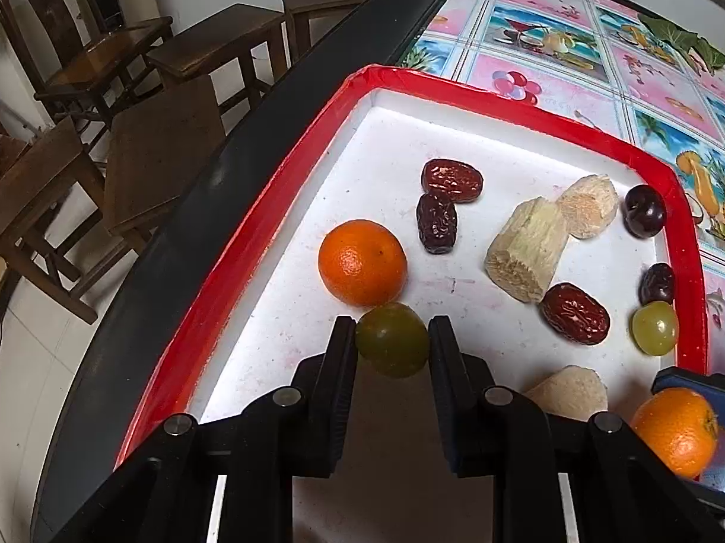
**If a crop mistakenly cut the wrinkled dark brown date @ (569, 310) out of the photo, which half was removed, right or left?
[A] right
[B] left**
[A] right

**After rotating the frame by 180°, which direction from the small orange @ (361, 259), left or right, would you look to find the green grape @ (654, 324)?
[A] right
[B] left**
[B] left

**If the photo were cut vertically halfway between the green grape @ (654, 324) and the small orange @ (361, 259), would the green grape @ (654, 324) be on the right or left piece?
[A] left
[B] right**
[B] right

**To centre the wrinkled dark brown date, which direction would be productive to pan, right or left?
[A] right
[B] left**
[A] right

